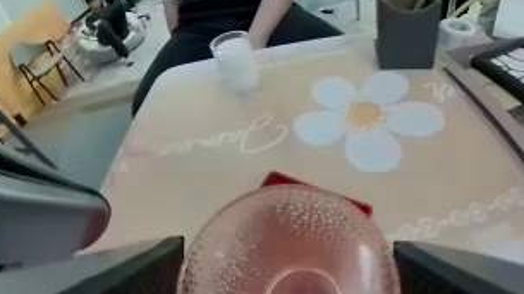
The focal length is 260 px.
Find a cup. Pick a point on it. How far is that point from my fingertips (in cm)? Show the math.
Where the fingertips would meet: pixel (275, 232), depth: about 10.7 cm
Cup: pixel (234, 55), depth: about 34.3 cm
Ahead = object depth - fingertip depth = 34.3 - 10.7 = 23.6 cm
Right of the fingertips: about -7.0 cm
Down from the fingertips: about -12.7 cm
Straight-line distance = sqrt(ahead^2 + right^2 + down^2) = sqrt(23.6^2 + (-7.0)^2 + (-12.7)^2) = 27.7 cm
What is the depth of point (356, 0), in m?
2.462
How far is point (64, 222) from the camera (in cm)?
7.9
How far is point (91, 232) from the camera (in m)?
0.093
